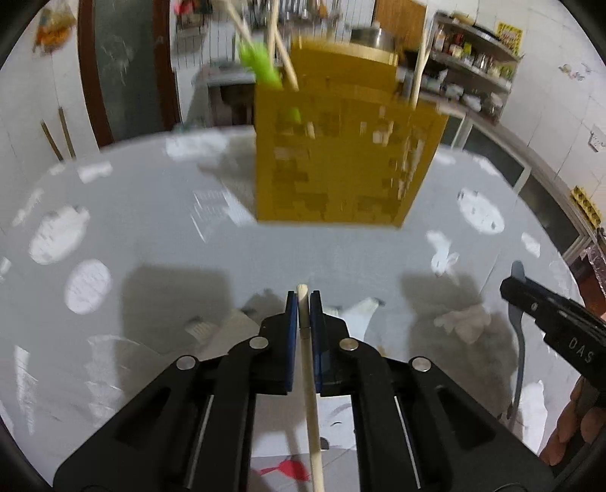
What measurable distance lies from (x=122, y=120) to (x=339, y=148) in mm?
1631

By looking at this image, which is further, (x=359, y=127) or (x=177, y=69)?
(x=177, y=69)

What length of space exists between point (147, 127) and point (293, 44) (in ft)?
4.960

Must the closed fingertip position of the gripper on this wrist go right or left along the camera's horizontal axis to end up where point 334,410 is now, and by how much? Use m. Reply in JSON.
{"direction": "right", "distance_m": 0.020}

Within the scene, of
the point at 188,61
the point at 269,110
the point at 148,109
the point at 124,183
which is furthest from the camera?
the point at 148,109

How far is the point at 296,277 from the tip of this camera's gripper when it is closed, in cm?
5.5

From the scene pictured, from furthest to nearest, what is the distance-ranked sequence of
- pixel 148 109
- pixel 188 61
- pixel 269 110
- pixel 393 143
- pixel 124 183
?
pixel 148 109
pixel 188 61
pixel 124 183
pixel 393 143
pixel 269 110

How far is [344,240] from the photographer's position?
0.706 ft

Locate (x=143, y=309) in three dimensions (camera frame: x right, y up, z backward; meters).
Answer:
(-0.126, -0.054, -0.148)

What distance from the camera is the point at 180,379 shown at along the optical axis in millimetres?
52

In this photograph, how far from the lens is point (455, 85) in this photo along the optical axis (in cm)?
132.5

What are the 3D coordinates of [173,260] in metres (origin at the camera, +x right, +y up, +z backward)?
(-0.111, -0.017, -0.179)

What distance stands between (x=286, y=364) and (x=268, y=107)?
148mm

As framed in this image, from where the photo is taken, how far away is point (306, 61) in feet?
0.547

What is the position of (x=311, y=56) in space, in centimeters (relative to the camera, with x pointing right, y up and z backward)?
(0.8, 16.7, -16.3)

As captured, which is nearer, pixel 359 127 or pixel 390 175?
pixel 359 127

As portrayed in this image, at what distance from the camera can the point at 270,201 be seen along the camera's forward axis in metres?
0.202

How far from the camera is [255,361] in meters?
0.069

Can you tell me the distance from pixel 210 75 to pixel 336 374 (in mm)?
991

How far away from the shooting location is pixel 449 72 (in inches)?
48.95

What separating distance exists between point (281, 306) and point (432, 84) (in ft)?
4.620

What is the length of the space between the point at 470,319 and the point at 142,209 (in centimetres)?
35.2

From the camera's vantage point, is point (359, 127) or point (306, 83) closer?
point (359, 127)

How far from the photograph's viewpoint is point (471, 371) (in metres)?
0.137

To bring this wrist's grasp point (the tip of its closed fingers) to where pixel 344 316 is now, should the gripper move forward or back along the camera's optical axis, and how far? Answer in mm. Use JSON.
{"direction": "forward", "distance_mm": 36}

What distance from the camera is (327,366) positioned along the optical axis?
0.067m

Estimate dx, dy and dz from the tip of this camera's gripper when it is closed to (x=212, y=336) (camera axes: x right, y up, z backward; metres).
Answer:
(-0.063, -0.032, -0.016)
